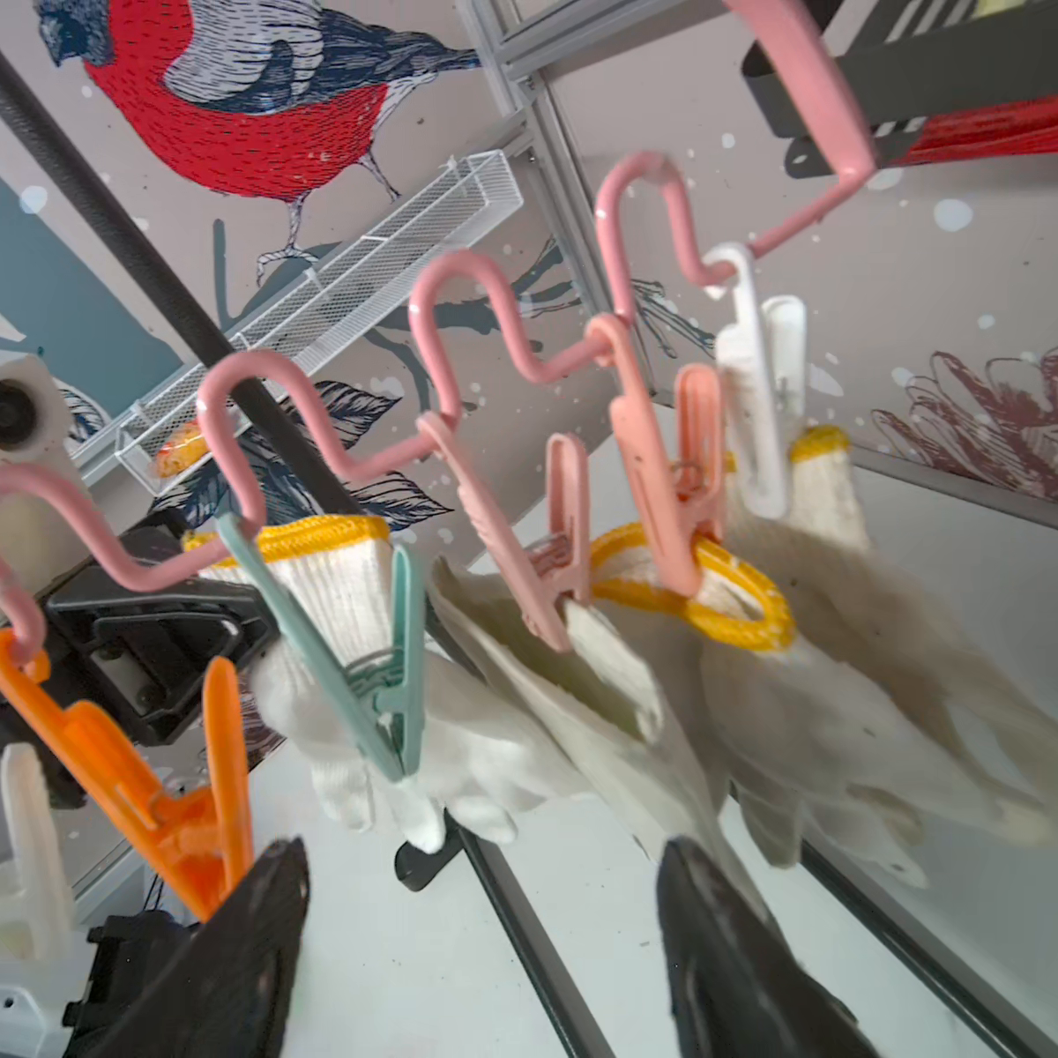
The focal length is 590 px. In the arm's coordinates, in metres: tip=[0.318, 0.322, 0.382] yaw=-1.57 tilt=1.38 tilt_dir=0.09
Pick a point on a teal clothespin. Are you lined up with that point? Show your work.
Teal clothespin: at (376, 692)
Spot straight below the gripper: below the picture
Offset right in the picture ≈ -0.051 m
Offset up in the picture ≈ 0.069 m
Picture right, in the arm's axes = (cos(yaw), sin(yaw)) = (cos(-1.57), sin(-1.57)) = (0.001, -1.000)
Picture up, in the arm's axes = (-sin(yaw), cos(yaw)) = (1.000, 0.001)
Move = offset right × picture right + offset up × picture up = -0.051 × (0.001, -1.000) + 0.069 × (1.000, 0.001) = (0.069, 0.051) m
Goal = tip + move = (0.318, 0.322) + (0.069, 0.051) = (0.387, 0.373) m
Length of the move = √(0.069² + 0.051²) = 0.086 m
Lined up (within 0.02 m)? 0.086 ≥ 0.02, so no
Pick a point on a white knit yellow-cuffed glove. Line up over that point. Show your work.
White knit yellow-cuffed glove: at (316, 567)
Spot straight below the gripper: below the picture
Offset right in the picture ≈ -0.052 m
Offset up in the picture ≈ 0.086 m
Picture right, in the arm's axes = (cos(yaw), sin(yaw)) = (cos(-1.57), sin(-1.57)) = (0.001, -1.000)
Picture up, in the arm's axes = (-sin(yaw), cos(yaw)) = (1.000, 0.001)
Move = offset right × picture right + offset up × picture up = -0.052 × (0.001, -1.000) + 0.086 × (1.000, 0.001) = (0.086, 0.052) m
Goal = tip + move = (0.318, 0.322) + (0.086, 0.052) = (0.404, 0.374) m
Length of the move = √(0.086² + 0.052²) = 0.100 m
Lined up before moving (within 0.02 m)? 0.100 ≥ 0.02, so no
